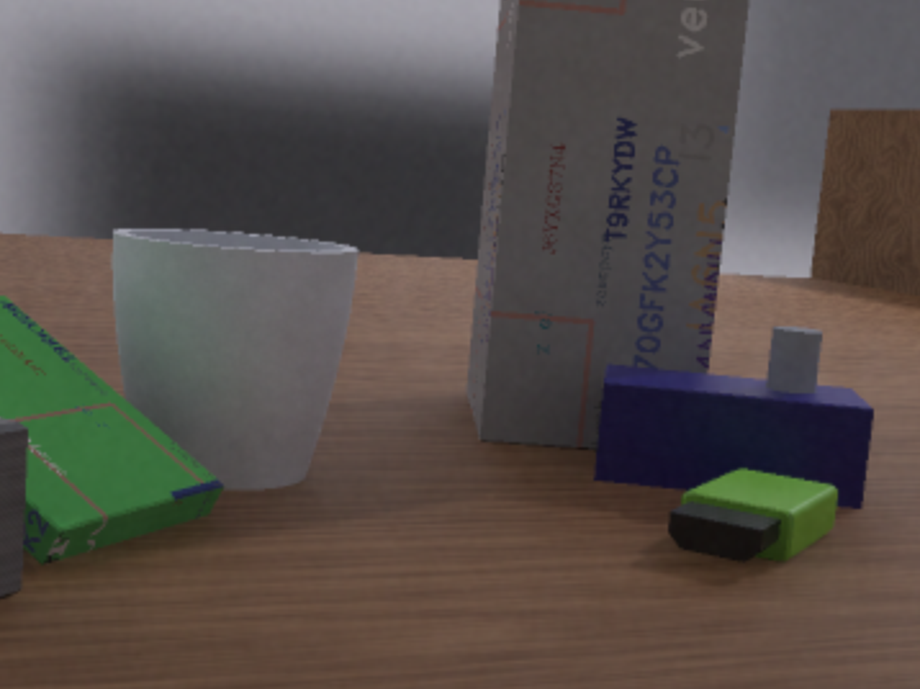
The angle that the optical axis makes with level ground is 7°.
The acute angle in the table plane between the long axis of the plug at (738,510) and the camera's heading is 29°.
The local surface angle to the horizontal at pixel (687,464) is 90°.
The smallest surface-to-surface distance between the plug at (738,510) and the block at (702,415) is 2.1 cm.
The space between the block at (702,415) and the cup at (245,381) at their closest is 7.0 cm.
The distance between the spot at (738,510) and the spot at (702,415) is 6.1 cm.
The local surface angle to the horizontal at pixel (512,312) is 90°.
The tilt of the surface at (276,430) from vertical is 13°.
